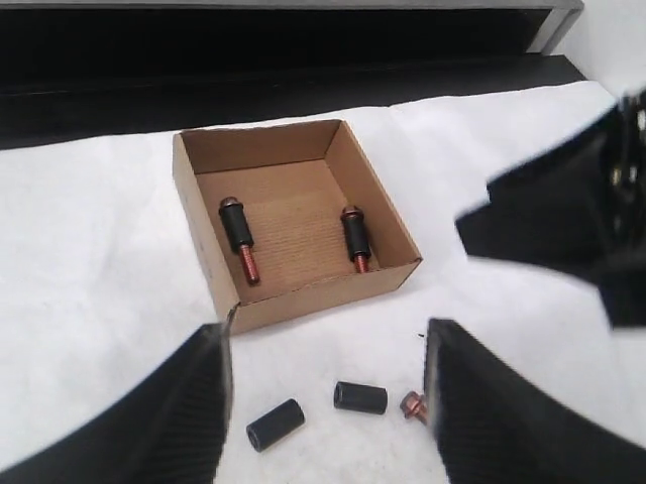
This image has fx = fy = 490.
What is the distance between the camera and the box seen at (323, 298) (millimeters)? Roughly is fine.

The depth is 364 millimeters.

is the spot at (418, 72) more distant from the lens than the spot at (86, 229)

Yes

distance camera the spot at (395, 243)
[millimeters] Roughly is fine.

Looks like 401 millimeters.

What distance is there between the spot at (418, 72) and the box seen at (323, 298) (millimeters)? Roughly is fine.

388 millimeters

From where this photo was taken, how far away is the spot at (59, 165) (millimeters)? Roughly is fine.

Maybe 398 millimeters.

How far from the spot at (259, 169) is the spot at (86, 229) (millimeters)? Roughly is fine.

Estimated: 155 millimeters.

Depth to the spot at (259, 169), please. [millimeters] Roughly is fine.

That's 453 millimeters.

